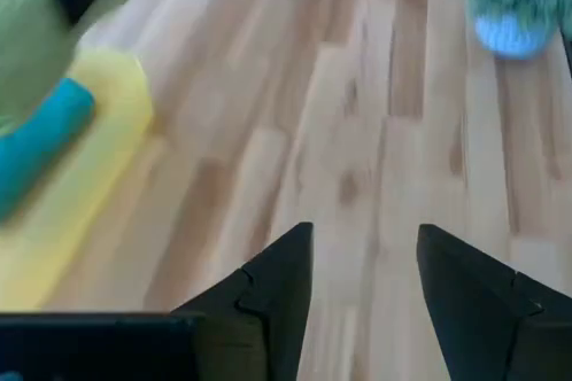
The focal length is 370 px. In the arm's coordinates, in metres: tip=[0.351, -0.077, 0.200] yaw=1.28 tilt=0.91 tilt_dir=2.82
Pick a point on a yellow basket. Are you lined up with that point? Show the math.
Yellow basket: pixel (22, 254)
Where the gripper would land if it went straight down: (341, 345)
Gap right in the image ≈ -0.256 m
Gap up in the image ≈ 0.062 m
Image right, in the arm's axes = (cos(yaw), sin(yaw)) = (cos(1.28), sin(1.28)) = (0.287, 0.958)
Image up, in the arm's axes = (-sin(yaw), cos(yaw)) = (-0.958, 0.287)
Move = gap right × image right + gap up × image up = -0.256 × (0.287, 0.958) + 0.062 × (-0.958, 0.287) = (-0.133, -0.227) m
Target = tip + move = (0.351, -0.077) + (-0.133, -0.227) = (0.218, -0.304) m
Distance to move = √((-0.133)² + (-0.227)²) = 0.263 m
Lined up (within 0.02 m)? 0.263 ≥ 0.02, so no
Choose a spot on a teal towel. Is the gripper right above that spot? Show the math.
Teal towel: pixel (9, 161)
Where the gripper would land if it went straight down: (341, 345)
Gap right in the image ≈ -0.274 m
Gap up in the image ≈ 0.130 m
Image right, in the arm's axes = (cos(yaw), sin(yaw)) = (cos(1.28), sin(1.28)) = (0.287, 0.958)
Image up, in the arm's axes = (-sin(yaw), cos(yaw)) = (-0.958, 0.287)
Move = gap right × image right + gap up × image up = -0.274 × (0.287, 0.958) + 0.130 × (-0.958, 0.287) = (-0.203, -0.225) m
Target = tip + move = (0.351, -0.077) + (-0.203, -0.225) = (0.148, -0.302) m
Distance to move = √((-0.203)² + (-0.225)²) = 0.303 m
Lined up (within 0.02 m)? 0.303 ≥ 0.02, so no
